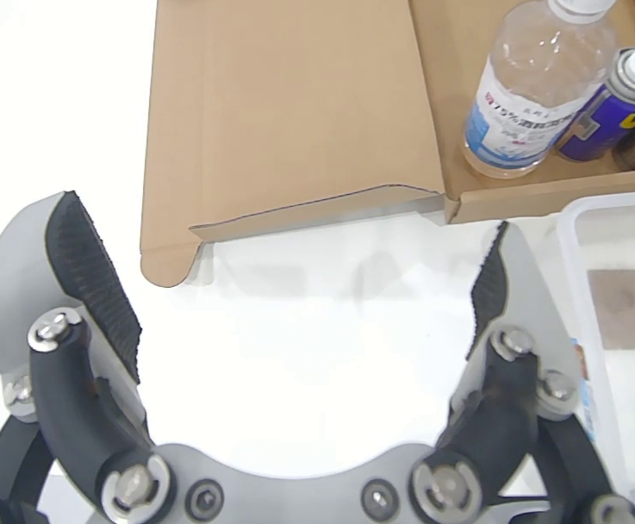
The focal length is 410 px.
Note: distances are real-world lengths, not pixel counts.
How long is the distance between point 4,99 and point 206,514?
0.575 metres

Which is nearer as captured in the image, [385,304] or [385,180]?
[385,180]

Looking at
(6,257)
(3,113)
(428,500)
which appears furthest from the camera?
(3,113)

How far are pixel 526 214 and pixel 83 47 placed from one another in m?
0.503

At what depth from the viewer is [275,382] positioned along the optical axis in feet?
1.147

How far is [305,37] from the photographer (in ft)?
1.152

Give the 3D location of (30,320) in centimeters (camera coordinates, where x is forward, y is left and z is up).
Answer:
(8.7, 6.2, -1.3)

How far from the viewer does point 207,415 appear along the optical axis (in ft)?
1.162

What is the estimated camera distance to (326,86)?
1.099 feet

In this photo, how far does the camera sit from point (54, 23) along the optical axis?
1.500 ft

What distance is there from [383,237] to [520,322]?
26.0cm

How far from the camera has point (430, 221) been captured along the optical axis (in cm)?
35.0

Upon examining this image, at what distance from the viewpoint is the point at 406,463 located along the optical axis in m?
0.067

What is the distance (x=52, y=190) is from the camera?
0.416m

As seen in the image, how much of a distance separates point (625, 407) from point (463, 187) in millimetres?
199

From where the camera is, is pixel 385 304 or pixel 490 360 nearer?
pixel 490 360

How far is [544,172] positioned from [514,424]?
0.317 meters

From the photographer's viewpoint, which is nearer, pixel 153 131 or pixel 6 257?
pixel 6 257

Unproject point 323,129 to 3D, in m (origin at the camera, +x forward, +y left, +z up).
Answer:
(0.331, -0.005, 0.109)

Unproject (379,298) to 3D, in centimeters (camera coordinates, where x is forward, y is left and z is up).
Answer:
(34.7, -5.1, -3.0)

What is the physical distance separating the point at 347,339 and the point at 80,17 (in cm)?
48.5

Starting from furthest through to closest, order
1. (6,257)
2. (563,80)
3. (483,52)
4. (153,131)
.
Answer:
(153,131) > (483,52) > (563,80) > (6,257)

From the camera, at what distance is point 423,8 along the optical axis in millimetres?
381
